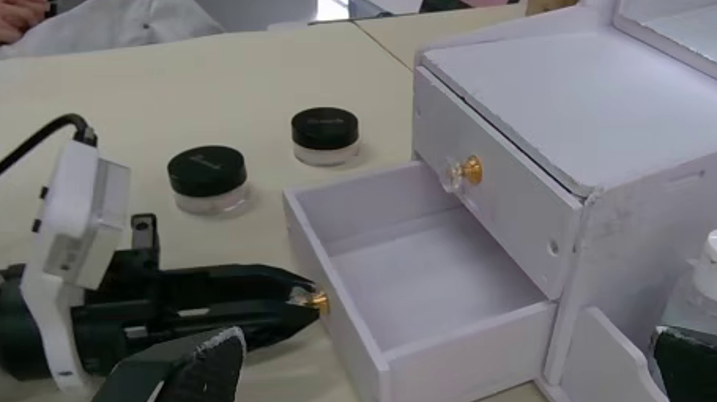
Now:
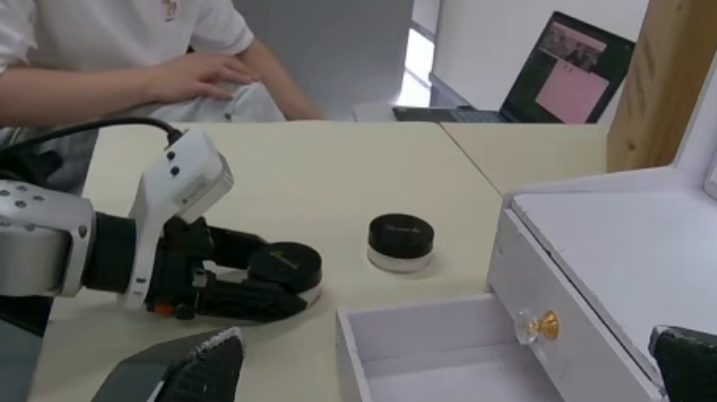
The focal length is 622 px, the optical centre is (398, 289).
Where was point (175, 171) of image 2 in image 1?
moved
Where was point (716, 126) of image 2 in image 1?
out of view
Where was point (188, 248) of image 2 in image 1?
moved
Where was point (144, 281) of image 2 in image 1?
moved
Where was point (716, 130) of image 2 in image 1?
out of view
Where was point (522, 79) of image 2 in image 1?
out of view
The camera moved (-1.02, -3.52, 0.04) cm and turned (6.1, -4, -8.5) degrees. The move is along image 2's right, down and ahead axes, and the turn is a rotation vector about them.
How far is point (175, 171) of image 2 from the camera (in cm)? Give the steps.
In image 1: it moved, so can't triangulate
Depth by eye ≈ 35.2 cm
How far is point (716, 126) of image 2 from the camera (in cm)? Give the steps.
In image 1: out of view, so can't triangulate
Depth by eye ≈ 34.8 cm
